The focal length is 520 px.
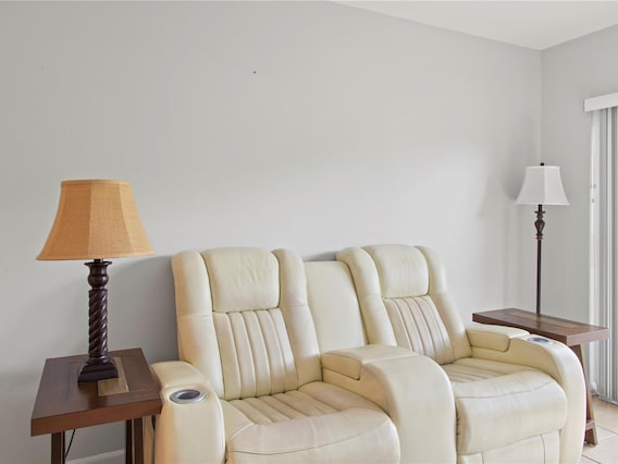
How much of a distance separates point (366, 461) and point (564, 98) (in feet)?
10.0

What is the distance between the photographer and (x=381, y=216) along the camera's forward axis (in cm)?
325

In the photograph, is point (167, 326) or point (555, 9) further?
point (555, 9)

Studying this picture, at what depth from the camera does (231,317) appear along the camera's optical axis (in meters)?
2.47

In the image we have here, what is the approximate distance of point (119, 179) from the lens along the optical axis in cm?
251

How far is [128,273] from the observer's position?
2543mm

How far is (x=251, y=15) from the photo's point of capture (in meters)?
2.81

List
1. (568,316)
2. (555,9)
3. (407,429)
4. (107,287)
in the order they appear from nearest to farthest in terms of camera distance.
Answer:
(407,429), (107,287), (555,9), (568,316)

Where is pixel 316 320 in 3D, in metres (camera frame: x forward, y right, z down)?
(2.68, 0.04, 0.46)

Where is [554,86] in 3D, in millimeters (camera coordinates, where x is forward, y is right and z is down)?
(3788, 1804, -1068)

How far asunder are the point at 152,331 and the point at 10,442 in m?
0.76

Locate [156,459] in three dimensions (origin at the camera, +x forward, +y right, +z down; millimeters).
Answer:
(1841, -543, 805)

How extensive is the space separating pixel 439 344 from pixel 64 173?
2.11 meters

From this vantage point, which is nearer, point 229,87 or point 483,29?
point 229,87

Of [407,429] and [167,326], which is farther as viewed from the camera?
[167,326]

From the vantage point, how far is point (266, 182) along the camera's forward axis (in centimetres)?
287

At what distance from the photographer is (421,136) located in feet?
11.1

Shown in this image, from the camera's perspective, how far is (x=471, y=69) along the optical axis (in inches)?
141

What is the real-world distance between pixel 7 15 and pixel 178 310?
151 cm

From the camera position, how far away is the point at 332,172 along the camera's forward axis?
307 cm

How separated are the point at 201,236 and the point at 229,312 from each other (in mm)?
451

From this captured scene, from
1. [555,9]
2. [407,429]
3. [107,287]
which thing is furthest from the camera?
[555,9]

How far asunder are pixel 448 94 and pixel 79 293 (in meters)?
2.58
